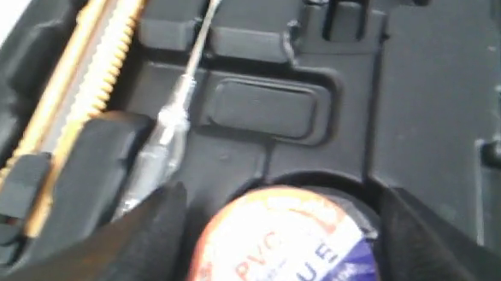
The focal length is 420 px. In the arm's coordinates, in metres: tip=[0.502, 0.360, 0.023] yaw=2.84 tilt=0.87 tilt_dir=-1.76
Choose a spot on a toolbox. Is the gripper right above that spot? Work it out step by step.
Toolbox: pixel (373, 71)
Where the gripper would land: (278, 227)
Gap right in the image ~ 0.036 m
Gap up in the image ~ 0.066 m
Image right, in the arm's axes = (cos(yaw), sin(yaw)) = (cos(2.84), sin(2.84)) = (-0.955, 0.297)
Image up, in the arm's axes = (-sin(yaw), cos(yaw)) = (-0.297, -0.955)
Move = gap right * image right + gap up * image up = 0.036 * (-0.955, 0.297) + 0.066 * (-0.297, -0.955) = (-0.054, -0.052) m
Target = tip + move = (0.502, 0.360) + (-0.054, -0.052) = (0.448, 0.308) m
Length of the move = sqrt((-0.054)**2 + (-0.052)**2) = 0.075 m
Lined up (within 0.02 m)? 0.075 >= 0.02, so no
